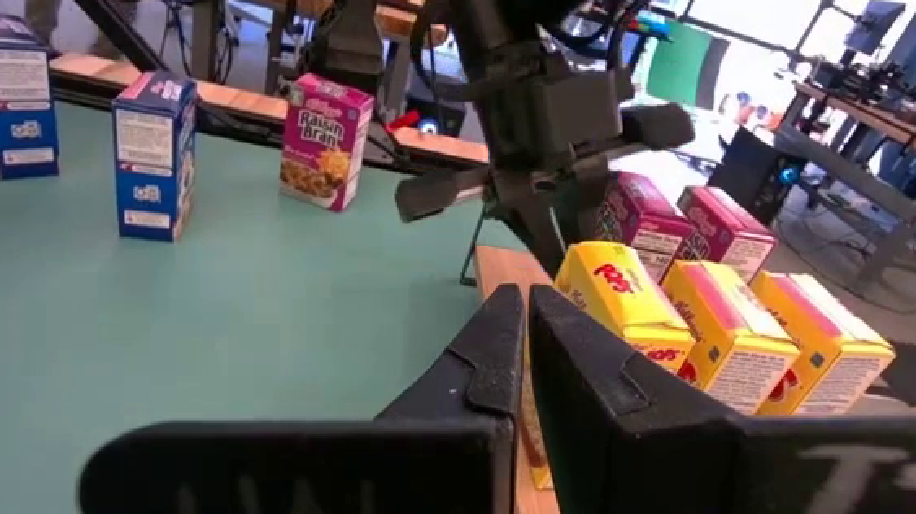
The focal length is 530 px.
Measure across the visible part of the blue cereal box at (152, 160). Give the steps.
Actual span: about 13.6 cm
Edges: (149, 238), (156, 71)
Apparent span = sqrt((156 - 149)^2 + (238 - 71)^2) = 167 px
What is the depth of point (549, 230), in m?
0.32
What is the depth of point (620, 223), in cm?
38.6
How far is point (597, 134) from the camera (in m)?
0.26
